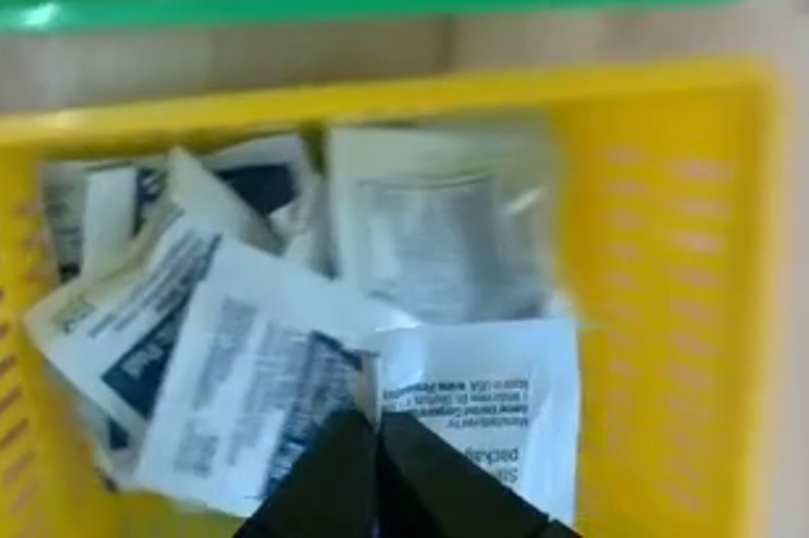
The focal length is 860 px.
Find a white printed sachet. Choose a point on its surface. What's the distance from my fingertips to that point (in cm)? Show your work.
Where the fingertips would meet: at (388, 455), depth ≈ 10.9 cm
White printed sachet: at (263, 371), depth ≈ 16.2 cm
Ahead = object depth - fingertip depth = 16.2 - 10.9 = 5.3 cm
Right of the fingertips ≈ -1.9 cm
Down from the fingertips ≈ -0.7 cm
Straight-line distance = √(ahead² + right² + down²) = √(5.3² + (-1.9)² + (-0.7)²) = 5.7 cm
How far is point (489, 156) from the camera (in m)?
0.178
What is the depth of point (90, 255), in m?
0.179
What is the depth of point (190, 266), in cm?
17.3
